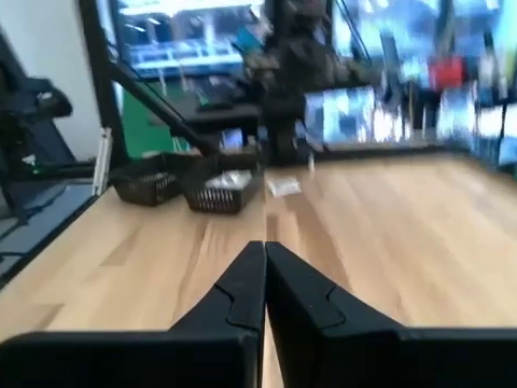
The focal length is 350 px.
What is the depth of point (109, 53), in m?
0.692
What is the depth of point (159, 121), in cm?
80.8
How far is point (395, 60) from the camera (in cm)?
320.7
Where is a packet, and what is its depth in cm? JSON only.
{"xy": [284, 185], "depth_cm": 64.6}
